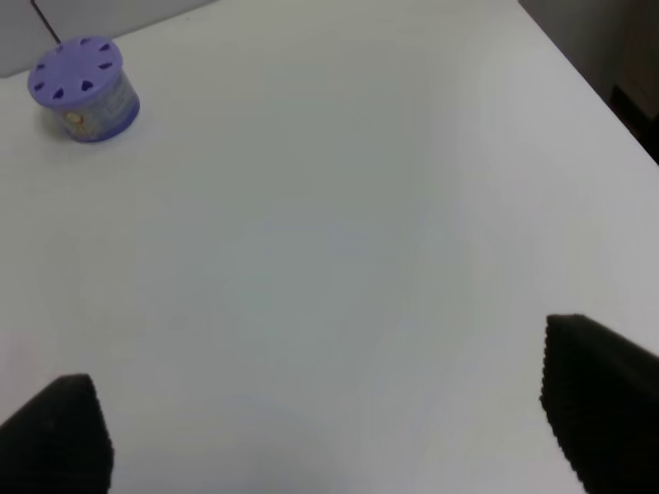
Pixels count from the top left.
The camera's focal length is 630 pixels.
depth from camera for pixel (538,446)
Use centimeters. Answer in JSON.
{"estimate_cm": 35.0}
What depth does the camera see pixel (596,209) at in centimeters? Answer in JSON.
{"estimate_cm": 44.0}
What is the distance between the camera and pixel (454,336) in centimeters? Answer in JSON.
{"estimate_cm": 39.3}
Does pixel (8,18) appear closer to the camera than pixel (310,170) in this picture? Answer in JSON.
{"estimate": false}
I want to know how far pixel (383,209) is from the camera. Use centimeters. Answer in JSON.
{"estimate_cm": 46.0}
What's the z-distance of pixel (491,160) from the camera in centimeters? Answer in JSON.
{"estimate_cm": 47.7}
